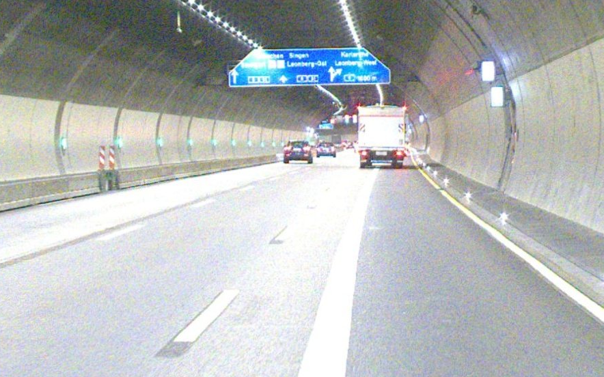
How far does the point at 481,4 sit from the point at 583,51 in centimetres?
1981

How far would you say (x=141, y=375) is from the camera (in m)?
15.0

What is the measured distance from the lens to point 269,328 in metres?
18.9

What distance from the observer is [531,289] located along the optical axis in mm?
24283

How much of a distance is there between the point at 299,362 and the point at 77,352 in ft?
5.77

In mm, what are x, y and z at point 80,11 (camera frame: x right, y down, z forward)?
(-7535, -5984, 79888)

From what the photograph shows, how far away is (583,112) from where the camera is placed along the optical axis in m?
46.2

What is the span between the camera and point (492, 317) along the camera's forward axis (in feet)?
65.6

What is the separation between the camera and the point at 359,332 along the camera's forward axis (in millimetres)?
18687

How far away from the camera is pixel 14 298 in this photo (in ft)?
71.9

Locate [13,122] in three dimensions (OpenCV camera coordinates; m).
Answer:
(-9.79, -2.22, 79.90)

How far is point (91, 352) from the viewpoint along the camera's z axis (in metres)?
16.5

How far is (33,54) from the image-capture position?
78537mm

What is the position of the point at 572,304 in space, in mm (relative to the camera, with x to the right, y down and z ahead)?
(2548, 1081, 21934)

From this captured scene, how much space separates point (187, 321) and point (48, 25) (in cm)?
5855

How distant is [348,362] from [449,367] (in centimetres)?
76
